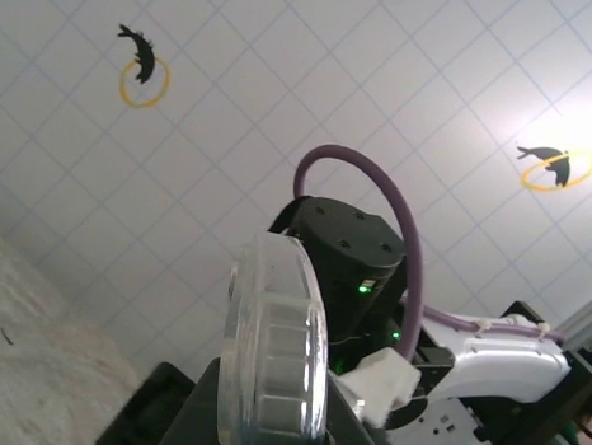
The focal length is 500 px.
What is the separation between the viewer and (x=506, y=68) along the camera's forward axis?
2.456 feet

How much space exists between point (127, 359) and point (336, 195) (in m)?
0.397

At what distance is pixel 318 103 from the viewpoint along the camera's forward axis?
73.7 cm

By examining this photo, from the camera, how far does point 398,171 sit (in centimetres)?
77.3

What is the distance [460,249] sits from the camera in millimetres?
814

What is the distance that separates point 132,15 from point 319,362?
723mm

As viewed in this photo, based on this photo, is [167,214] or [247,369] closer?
[247,369]

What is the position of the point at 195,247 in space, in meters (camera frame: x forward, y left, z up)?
(0.774, 0.159, -0.039)

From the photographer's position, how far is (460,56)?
29.06 inches

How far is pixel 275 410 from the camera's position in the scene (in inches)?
2.78

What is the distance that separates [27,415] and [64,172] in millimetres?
365

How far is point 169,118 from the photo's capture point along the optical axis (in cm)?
72.3

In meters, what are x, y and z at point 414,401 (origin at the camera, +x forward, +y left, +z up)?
(0.313, -0.072, -0.109)

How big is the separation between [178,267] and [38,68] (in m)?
0.361

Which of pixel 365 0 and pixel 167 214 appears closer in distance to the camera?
pixel 365 0

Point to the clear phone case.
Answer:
(272, 337)

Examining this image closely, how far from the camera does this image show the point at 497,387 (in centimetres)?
41.7

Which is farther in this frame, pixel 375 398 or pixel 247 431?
pixel 375 398
